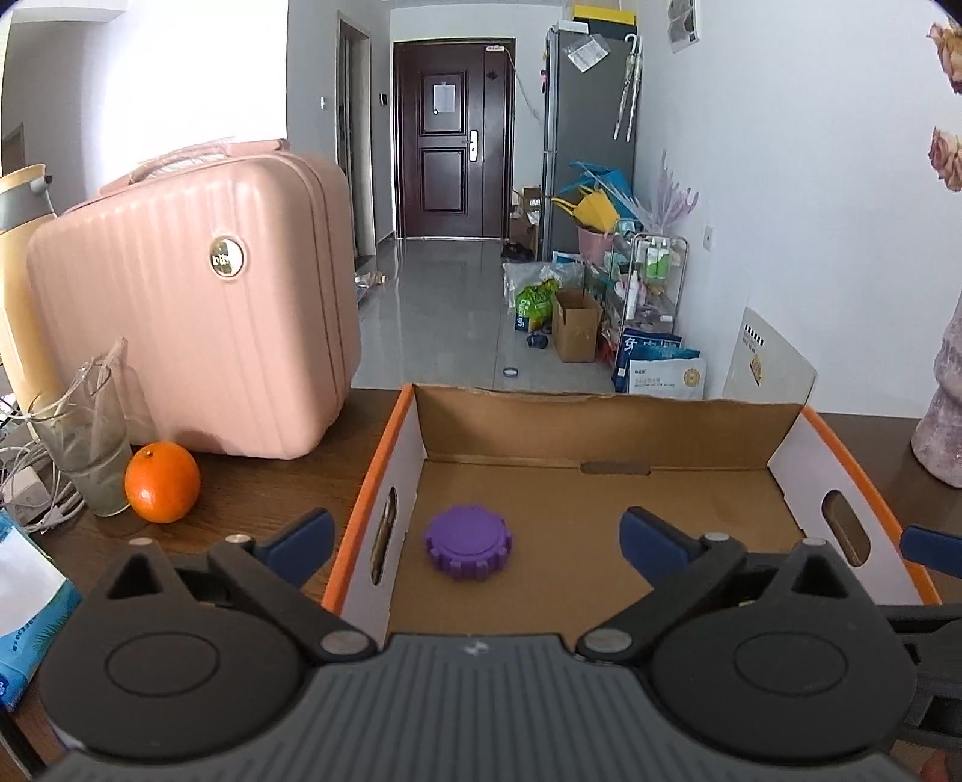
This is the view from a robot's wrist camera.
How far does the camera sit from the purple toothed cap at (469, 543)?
262 mm.
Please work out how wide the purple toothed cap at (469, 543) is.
Best guess: 53 mm.
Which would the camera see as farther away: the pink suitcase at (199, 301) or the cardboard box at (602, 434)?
The cardboard box is farther.
